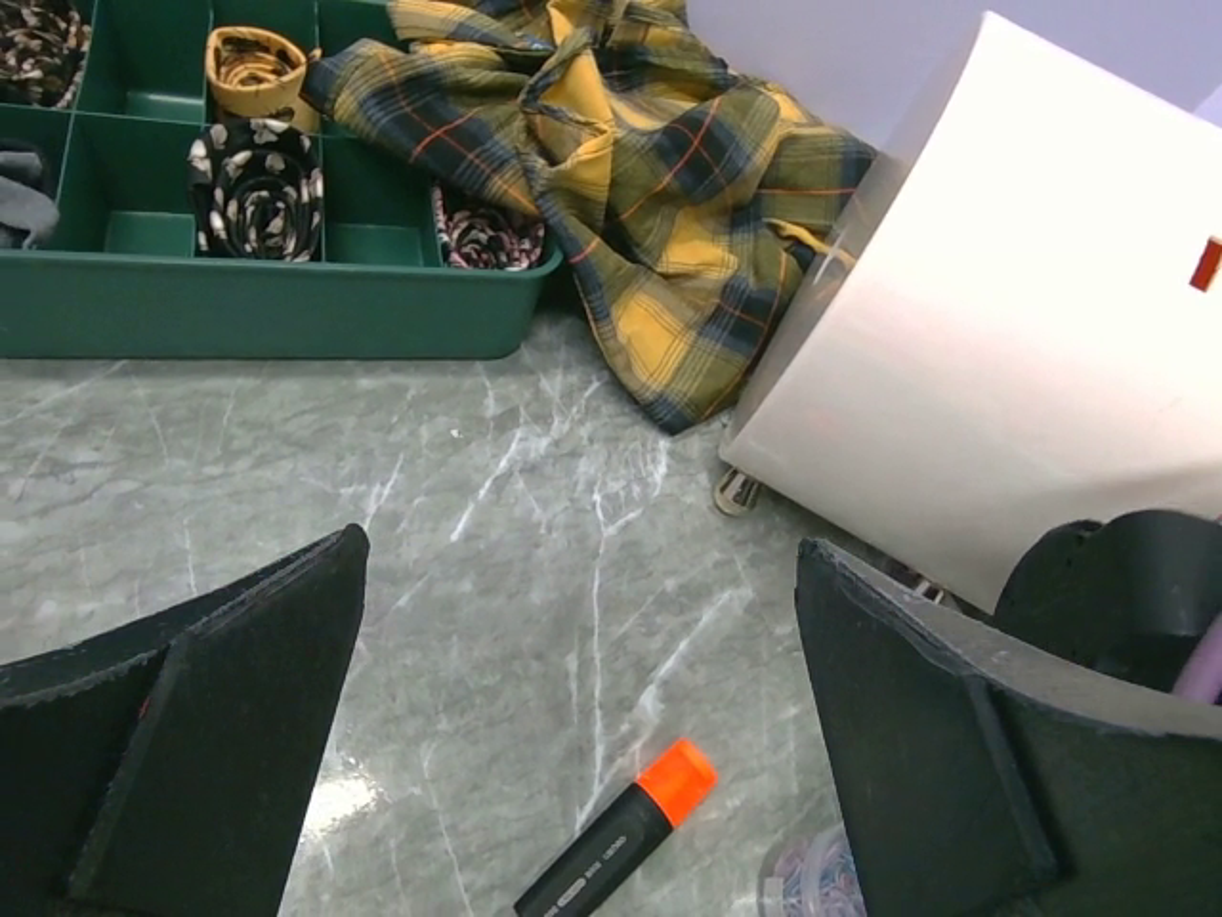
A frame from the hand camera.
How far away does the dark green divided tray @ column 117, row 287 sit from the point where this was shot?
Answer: 34 cm
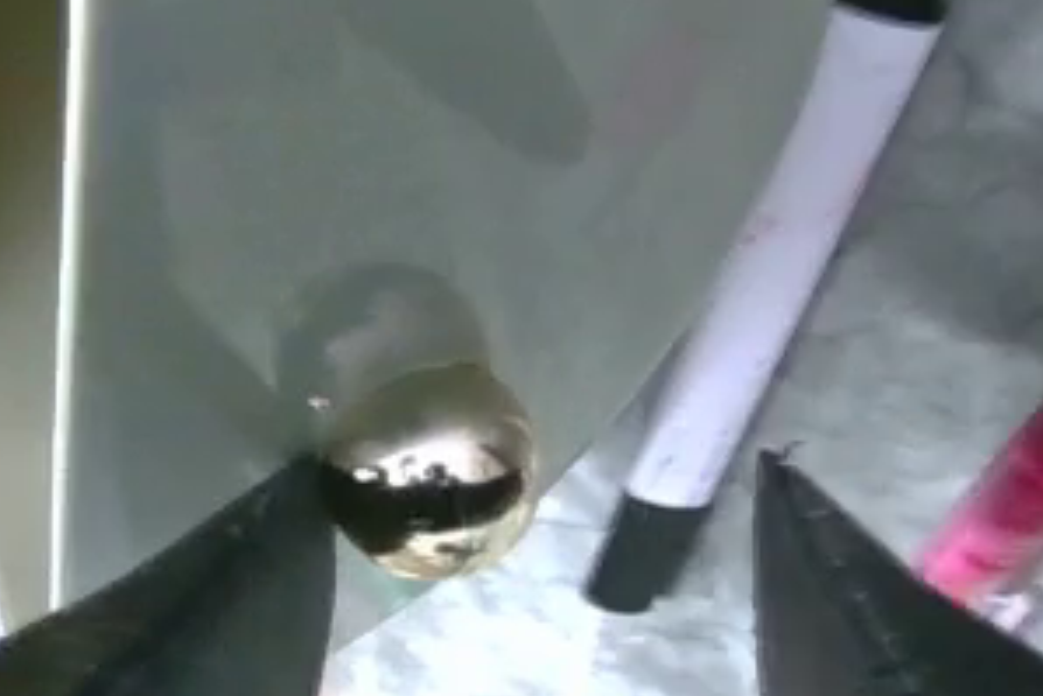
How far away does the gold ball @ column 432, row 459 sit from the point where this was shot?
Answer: 13 cm
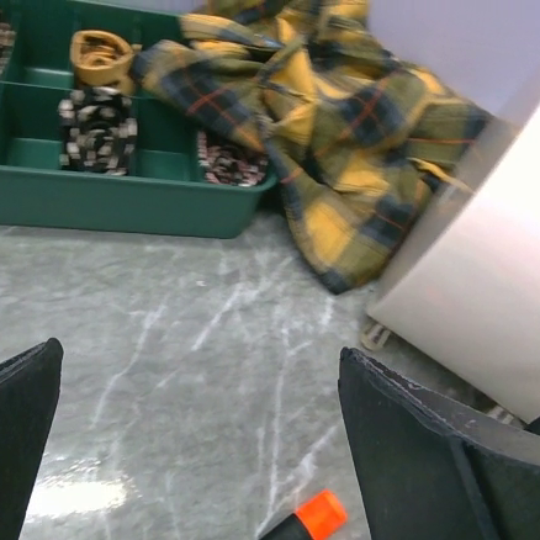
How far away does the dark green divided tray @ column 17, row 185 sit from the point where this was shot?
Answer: 38 cm
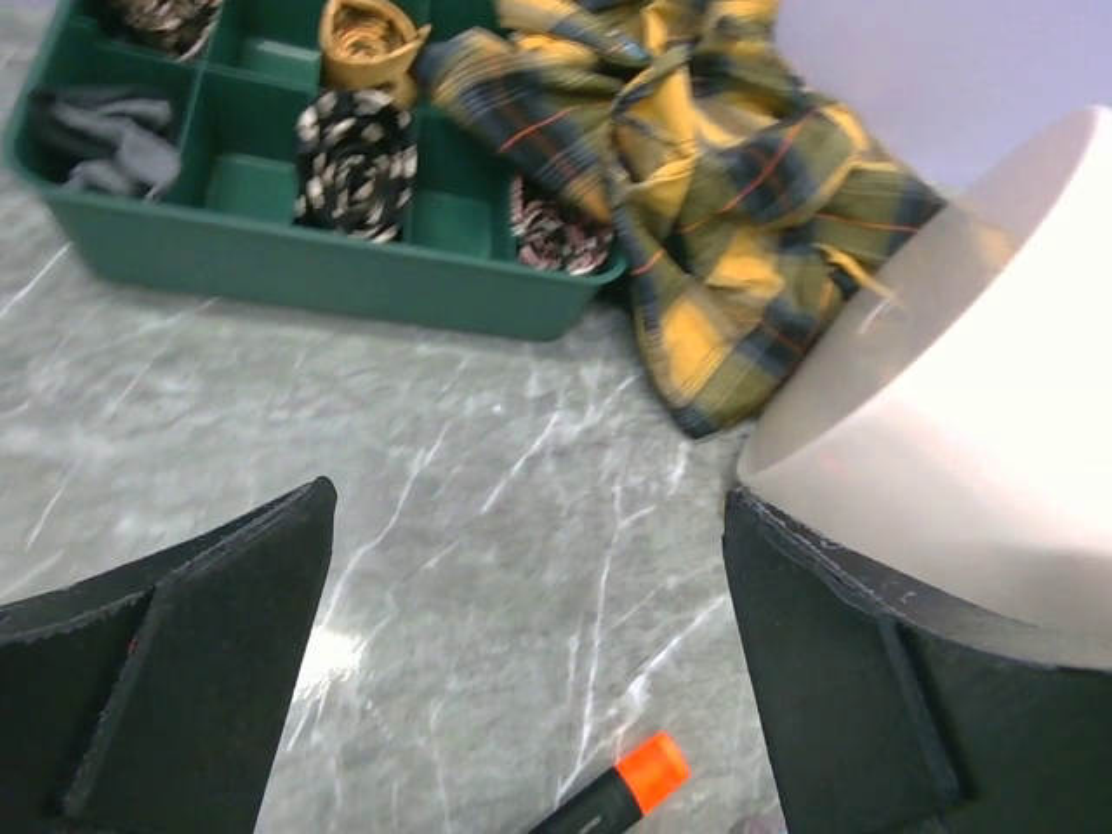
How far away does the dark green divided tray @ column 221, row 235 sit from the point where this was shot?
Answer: 33 cm
